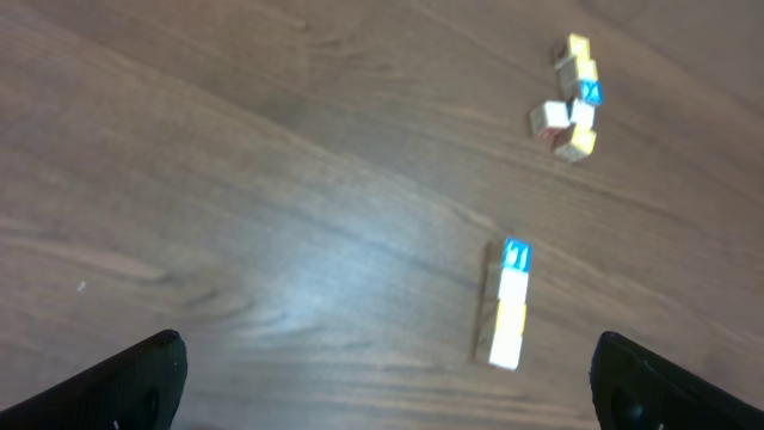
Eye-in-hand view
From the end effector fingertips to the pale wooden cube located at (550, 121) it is 42.4 centimeters.
